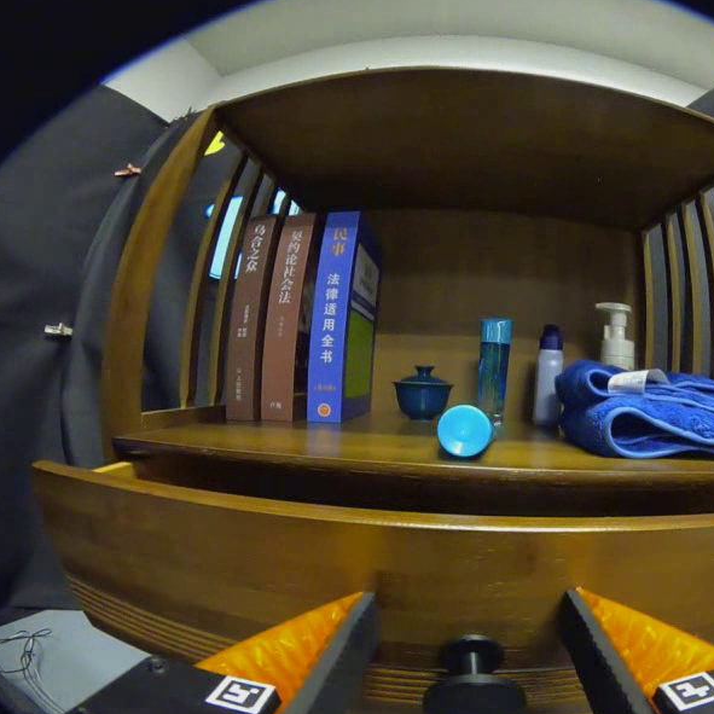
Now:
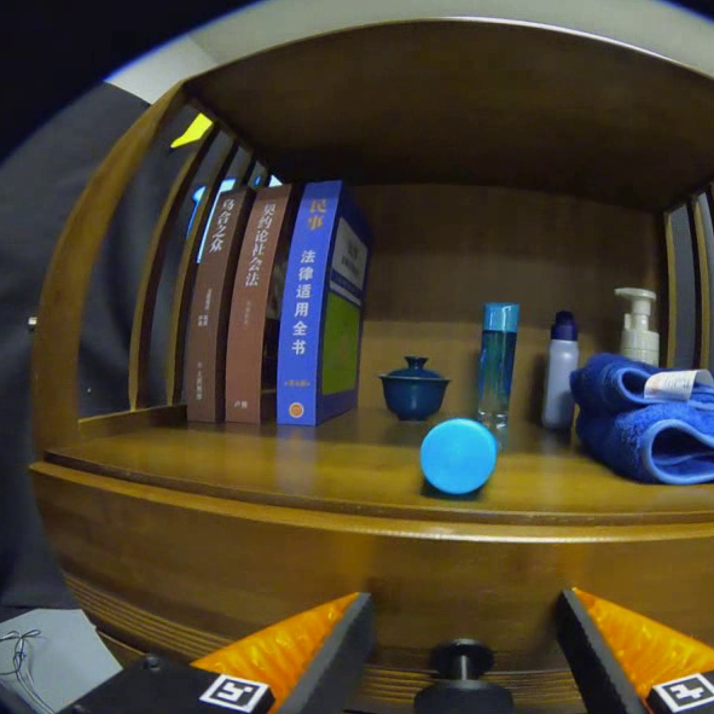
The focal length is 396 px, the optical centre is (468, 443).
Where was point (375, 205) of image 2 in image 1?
[385, 232]
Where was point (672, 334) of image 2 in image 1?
[649, 341]
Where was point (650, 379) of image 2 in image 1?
[613, 378]
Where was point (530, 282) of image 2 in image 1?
[523, 298]
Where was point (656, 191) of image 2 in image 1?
[635, 212]
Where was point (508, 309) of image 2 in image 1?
[502, 324]
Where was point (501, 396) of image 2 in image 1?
[497, 399]
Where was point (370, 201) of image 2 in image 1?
[381, 227]
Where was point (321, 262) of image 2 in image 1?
[345, 284]
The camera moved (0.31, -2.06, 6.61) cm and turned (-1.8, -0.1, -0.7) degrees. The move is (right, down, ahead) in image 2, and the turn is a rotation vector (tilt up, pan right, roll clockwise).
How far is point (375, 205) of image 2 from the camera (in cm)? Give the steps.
In image 1: (385, 232)
Lens distortion: too large to triangulate
Estimated depth ≈ 43.2 cm
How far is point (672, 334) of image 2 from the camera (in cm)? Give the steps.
In image 1: (649, 341)
Lens distortion: too large to triangulate
Estimated depth ≈ 44.0 cm
